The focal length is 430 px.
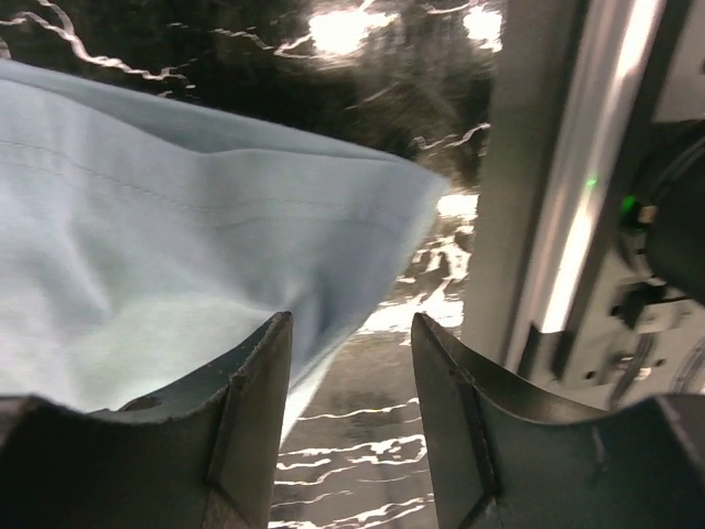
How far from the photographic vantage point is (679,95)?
0.14 m

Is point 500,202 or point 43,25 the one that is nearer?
point 43,25

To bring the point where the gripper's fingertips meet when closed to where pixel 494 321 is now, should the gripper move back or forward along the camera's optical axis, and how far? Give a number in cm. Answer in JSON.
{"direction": "forward", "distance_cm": 4.8}

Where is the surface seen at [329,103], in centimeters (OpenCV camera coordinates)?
(-0.8, -5.1, 13.2)

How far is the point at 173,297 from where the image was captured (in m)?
0.15

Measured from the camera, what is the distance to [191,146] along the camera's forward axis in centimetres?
12.9

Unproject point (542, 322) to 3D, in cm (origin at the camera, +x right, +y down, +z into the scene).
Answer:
(8.8, 2.5, 20.4)

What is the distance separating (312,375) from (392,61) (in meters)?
0.12

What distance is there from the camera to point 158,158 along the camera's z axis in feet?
0.42

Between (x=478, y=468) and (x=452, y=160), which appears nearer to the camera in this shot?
(x=478, y=468)

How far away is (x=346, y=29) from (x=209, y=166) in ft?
0.19

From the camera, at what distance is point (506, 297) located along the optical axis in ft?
0.63

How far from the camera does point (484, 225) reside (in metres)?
0.17

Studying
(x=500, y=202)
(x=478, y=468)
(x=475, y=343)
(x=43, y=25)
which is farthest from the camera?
(x=475, y=343)

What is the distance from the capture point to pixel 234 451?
0.264ft

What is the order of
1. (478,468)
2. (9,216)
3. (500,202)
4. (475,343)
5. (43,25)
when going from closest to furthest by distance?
1. (478,468)
2. (43,25)
3. (9,216)
4. (500,202)
5. (475,343)

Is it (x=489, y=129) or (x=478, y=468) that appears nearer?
(x=478, y=468)

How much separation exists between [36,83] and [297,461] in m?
0.19

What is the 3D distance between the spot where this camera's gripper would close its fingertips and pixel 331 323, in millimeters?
20

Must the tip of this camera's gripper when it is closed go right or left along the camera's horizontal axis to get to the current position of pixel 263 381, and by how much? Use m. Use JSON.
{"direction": "left", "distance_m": 0.021}

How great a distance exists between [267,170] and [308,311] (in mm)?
55

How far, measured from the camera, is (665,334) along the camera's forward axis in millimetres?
206

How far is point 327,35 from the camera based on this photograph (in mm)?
122

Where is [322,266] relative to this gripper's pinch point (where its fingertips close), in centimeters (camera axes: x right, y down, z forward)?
(-1.1, -2.0, 0.8)

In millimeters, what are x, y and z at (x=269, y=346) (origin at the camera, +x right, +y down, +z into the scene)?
(-23, 20, 114)

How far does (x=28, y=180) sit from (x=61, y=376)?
7.6cm

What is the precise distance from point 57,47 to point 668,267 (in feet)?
0.67
